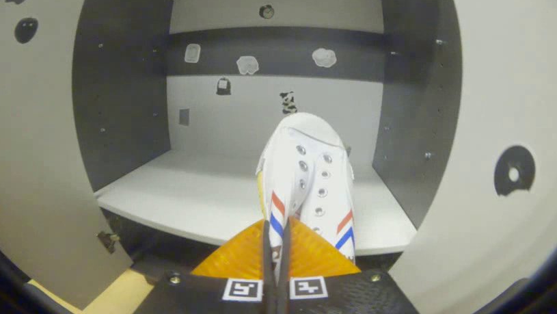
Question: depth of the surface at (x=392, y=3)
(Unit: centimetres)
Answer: 27.3 centimetres

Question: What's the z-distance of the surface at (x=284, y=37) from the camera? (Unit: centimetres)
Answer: 38.5 centimetres

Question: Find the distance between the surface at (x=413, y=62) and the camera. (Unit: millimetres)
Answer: 260 millimetres

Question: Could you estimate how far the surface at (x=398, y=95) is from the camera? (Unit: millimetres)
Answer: 332 millimetres

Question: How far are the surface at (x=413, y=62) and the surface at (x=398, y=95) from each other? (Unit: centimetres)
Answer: 8.1 centimetres

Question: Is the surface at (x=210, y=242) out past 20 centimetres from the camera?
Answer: Yep

